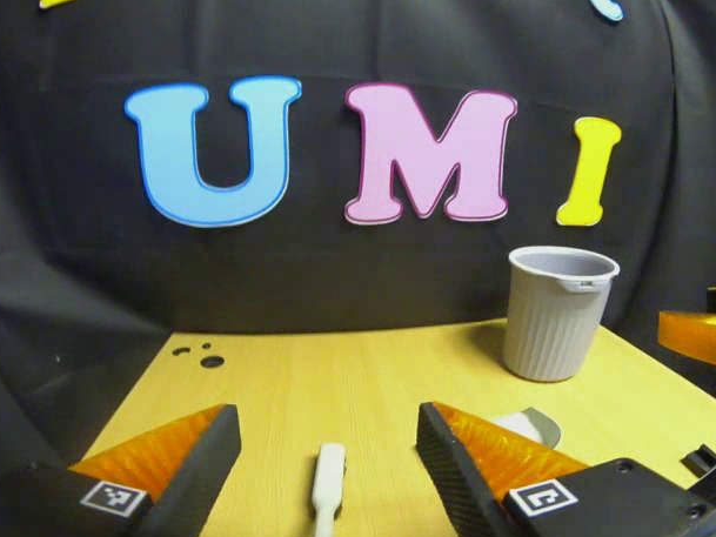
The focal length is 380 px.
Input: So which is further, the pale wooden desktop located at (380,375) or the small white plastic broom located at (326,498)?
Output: pale wooden desktop
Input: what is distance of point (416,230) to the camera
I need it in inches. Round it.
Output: 30
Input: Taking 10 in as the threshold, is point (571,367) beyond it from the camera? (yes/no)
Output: yes
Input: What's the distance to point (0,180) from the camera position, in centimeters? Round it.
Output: 49
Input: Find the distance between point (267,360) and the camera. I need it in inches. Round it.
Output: 32
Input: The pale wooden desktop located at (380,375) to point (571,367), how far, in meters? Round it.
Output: 0.40
